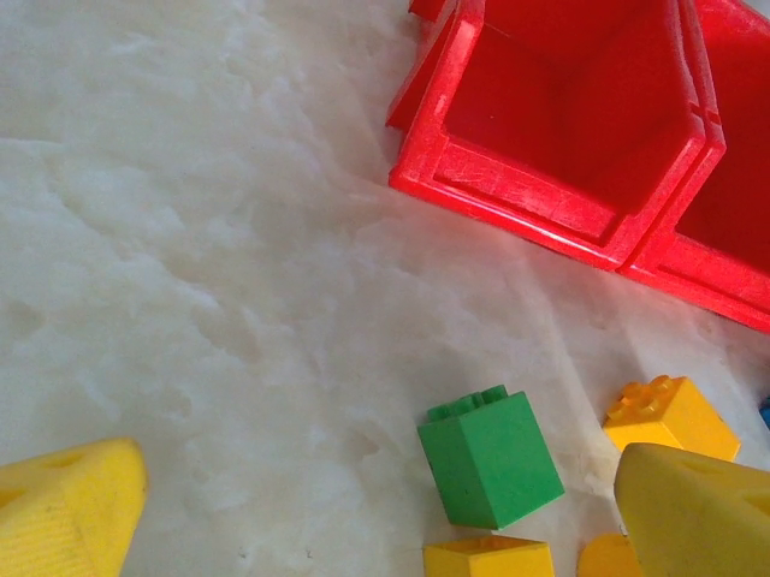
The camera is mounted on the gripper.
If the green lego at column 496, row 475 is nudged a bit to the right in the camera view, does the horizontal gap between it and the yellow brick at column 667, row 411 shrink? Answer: Yes.
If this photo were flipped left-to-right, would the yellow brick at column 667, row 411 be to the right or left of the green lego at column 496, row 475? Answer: Left.
